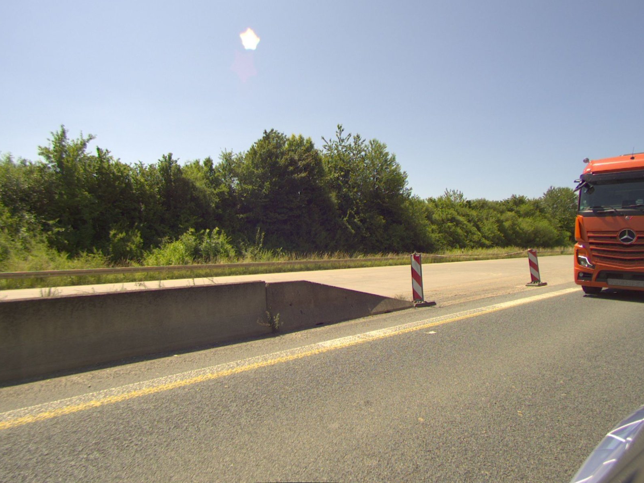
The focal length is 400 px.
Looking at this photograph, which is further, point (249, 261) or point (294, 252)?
point (294, 252)

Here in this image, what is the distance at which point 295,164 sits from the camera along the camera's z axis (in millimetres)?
38148

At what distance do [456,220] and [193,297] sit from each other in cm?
5595

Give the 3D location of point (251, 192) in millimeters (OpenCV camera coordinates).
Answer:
(-6200, -4162, 34862)

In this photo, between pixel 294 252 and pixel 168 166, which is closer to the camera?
pixel 168 166

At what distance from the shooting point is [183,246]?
26948 millimetres

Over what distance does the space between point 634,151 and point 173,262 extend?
75.5 ft

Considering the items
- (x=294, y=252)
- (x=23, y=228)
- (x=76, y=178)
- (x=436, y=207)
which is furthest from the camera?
(x=436, y=207)

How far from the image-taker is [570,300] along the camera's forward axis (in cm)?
1042

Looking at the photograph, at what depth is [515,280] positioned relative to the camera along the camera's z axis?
16156 mm

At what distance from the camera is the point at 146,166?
103 ft

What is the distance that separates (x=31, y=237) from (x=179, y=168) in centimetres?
1134

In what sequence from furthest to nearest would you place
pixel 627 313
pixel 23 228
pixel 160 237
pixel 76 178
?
pixel 160 237 → pixel 76 178 → pixel 23 228 → pixel 627 313

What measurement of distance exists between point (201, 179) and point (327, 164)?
709 inches

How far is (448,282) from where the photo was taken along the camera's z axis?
1650 centimetres

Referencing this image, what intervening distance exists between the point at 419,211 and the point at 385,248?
613 centimetres

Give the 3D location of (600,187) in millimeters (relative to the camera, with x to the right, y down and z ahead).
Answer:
(8263, -1552, 12377)

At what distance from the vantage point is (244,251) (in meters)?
32.1

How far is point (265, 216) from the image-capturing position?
35.5 meters

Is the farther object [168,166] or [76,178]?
[168,166]

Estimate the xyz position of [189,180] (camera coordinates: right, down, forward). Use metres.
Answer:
(-10.76, -4.73, 31.85)

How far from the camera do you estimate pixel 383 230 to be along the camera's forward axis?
4509cm

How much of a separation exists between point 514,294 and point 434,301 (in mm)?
3054
